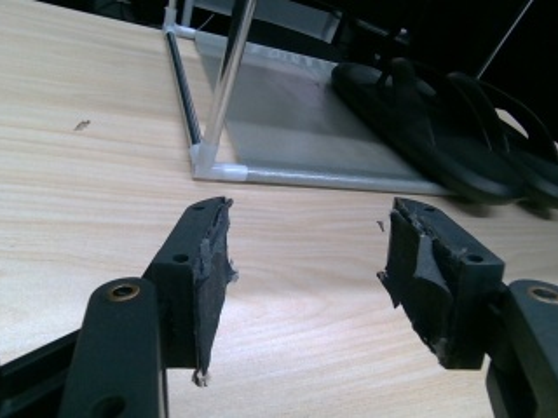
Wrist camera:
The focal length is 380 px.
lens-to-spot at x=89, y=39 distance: 13.8 in
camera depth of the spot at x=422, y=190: 12.8 in
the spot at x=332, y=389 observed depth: 6.7 in
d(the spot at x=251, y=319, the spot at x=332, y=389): 1.9 in
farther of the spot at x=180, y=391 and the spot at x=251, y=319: the spot at x=251, y=319
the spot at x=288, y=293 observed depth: 8.0 in
